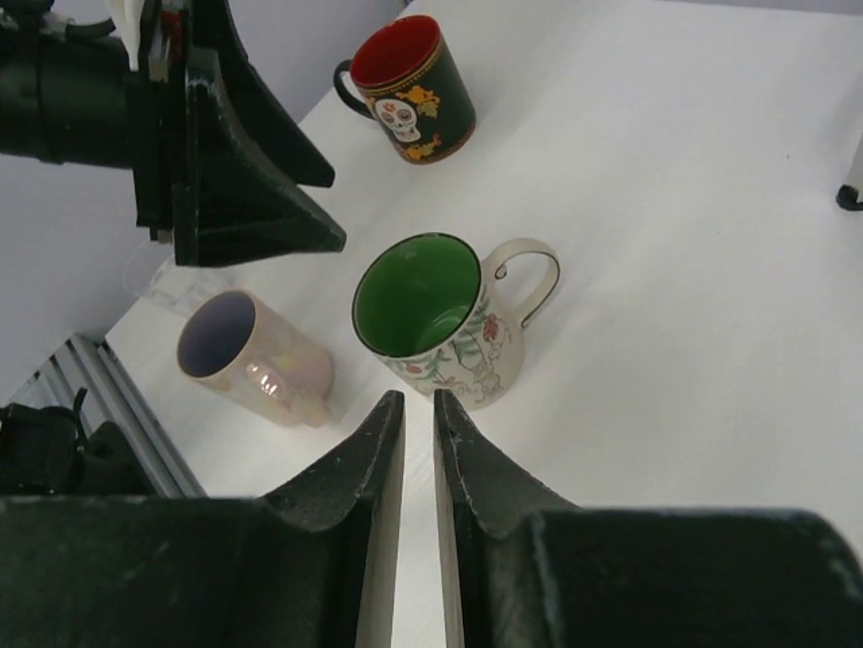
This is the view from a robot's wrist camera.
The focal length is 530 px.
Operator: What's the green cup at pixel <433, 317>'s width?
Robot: 13.0 cm.
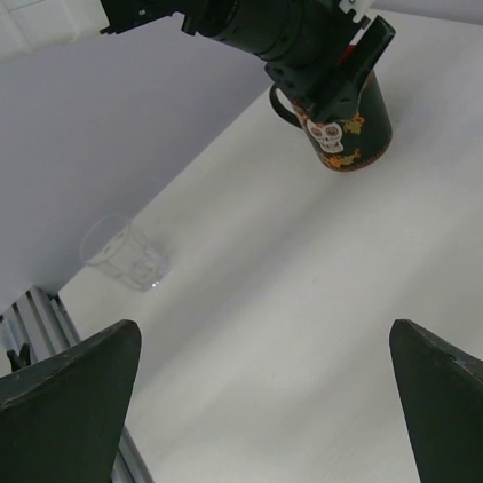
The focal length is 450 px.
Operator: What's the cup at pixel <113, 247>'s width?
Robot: 7.0 cm.
